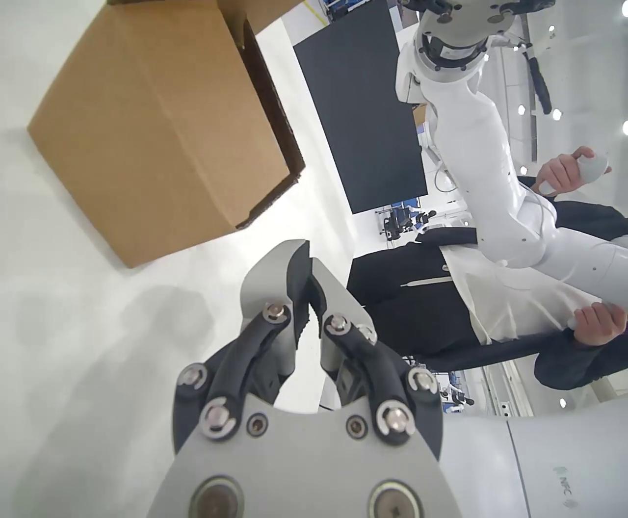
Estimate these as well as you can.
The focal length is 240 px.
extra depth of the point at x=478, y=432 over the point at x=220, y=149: 0.19 m
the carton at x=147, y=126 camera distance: 0.07 m
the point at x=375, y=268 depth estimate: 0.80 m
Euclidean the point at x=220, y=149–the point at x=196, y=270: 0.10 m
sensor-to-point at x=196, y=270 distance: 0.16 m
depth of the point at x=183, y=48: 0.07 m
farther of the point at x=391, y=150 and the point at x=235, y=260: The point at x=391, y=150
